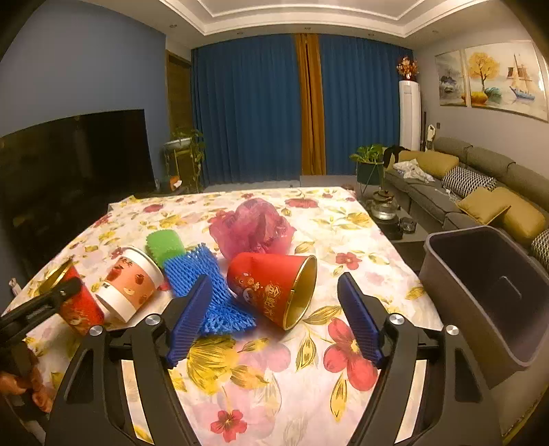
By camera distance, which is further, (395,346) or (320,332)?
(320,332)

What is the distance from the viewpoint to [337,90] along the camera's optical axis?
2612 mm

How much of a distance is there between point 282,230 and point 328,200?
0.258 meters

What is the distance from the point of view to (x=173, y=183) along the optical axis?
1.905 metres

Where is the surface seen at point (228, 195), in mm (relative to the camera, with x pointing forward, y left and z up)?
(595, 129, 84)

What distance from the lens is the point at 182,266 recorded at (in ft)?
0.915

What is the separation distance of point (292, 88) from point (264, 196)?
9.420 feet

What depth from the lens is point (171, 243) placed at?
1.065ft

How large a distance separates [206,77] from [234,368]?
3594mm

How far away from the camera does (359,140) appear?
2.906 m

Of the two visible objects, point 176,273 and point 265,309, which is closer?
point 265,309

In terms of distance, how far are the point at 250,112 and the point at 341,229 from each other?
9.965ft

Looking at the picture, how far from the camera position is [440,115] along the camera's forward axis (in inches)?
79.35

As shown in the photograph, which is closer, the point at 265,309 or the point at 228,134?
the point at 265,309

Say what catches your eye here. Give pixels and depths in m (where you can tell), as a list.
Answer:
- dark grey bin (487, 292)
- blue net (217, 283)
- flowered tablecloth (260, 370): 0.159 m
- large TV (69, 164)
- tipped red cup (270, 288): 0.196 m

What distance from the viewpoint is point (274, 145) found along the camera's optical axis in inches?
120.66

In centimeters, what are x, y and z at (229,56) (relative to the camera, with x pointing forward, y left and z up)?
(245.0, 66.7, 258.7)

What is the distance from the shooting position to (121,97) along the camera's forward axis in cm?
128.4
